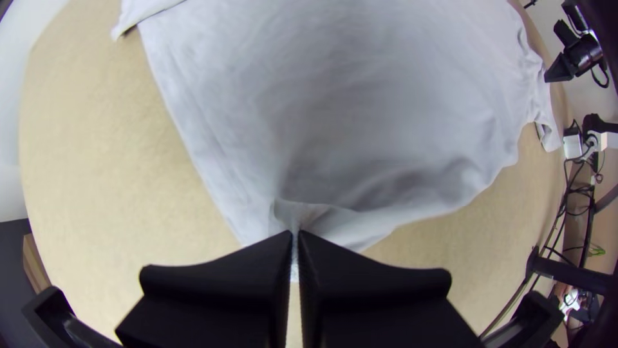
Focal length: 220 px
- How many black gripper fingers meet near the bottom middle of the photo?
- Two black gripper fingers meet there.
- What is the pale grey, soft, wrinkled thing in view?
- It is a piece of fabric.
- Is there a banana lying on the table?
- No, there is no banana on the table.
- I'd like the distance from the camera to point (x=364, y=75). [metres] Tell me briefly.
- The depth is 0.151 m.
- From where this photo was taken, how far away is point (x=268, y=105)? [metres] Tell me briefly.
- The depth is 0.144 m.
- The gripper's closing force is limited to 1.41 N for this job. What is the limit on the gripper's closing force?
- The closing force is limited to 1.41 N.
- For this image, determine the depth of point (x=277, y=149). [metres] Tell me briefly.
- Point (x=277, y=149) sits about 0.144 m away.
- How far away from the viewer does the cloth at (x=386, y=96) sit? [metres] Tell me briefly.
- Its depth is about 0.151 m.
